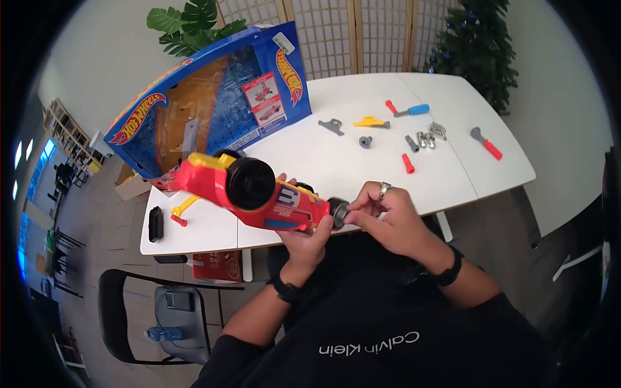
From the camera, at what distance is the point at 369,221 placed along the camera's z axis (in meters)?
0.25

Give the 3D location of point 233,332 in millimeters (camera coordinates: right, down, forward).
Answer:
(-161, 263, 295)

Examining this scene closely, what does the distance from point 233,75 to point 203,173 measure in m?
0.40

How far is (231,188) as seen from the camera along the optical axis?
163mm

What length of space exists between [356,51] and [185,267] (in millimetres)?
1903

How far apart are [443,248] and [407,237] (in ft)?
0.22

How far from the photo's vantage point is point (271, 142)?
531 millimetres

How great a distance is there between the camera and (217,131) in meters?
0.52

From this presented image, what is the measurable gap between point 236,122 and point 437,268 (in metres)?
0.60

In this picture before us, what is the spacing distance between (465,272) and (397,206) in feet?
0.54

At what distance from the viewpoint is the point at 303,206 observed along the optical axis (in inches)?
9.30

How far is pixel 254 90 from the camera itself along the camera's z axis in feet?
1.34

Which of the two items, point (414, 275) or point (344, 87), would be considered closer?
point (414, 275)

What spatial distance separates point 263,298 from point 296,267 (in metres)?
0.09

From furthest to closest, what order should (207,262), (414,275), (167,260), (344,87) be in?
(207,262)
(344,87)
(167,260)
(414,275)

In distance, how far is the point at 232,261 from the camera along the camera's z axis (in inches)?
40.26

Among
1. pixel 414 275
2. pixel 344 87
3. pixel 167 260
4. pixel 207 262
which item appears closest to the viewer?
pixel 414 275

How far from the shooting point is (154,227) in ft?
1.49

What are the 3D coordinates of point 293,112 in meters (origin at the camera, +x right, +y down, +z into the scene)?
(-0.064, -0.241, 0.529)

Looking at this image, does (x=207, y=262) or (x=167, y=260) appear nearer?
(x=167, y=260)

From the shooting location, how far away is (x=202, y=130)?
1.572 feet

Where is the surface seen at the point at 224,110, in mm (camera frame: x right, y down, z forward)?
(-254, -239, 472)

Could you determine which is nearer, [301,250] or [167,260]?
[301,250]
